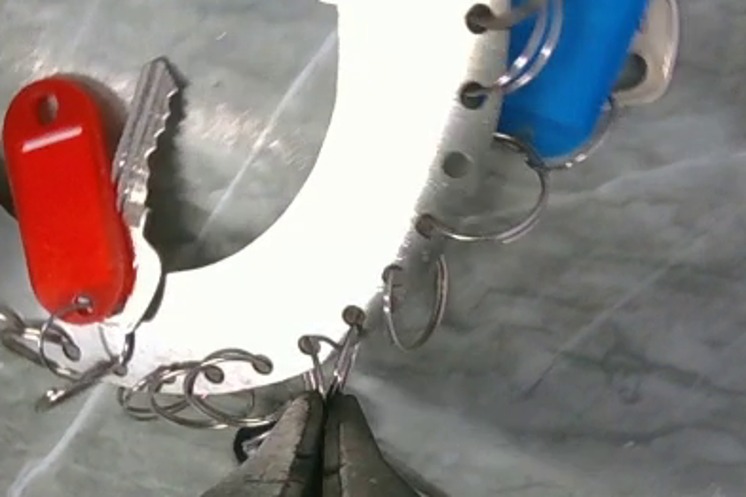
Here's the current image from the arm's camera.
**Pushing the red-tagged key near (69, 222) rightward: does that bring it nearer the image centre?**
yes

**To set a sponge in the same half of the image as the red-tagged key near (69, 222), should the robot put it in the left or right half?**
left

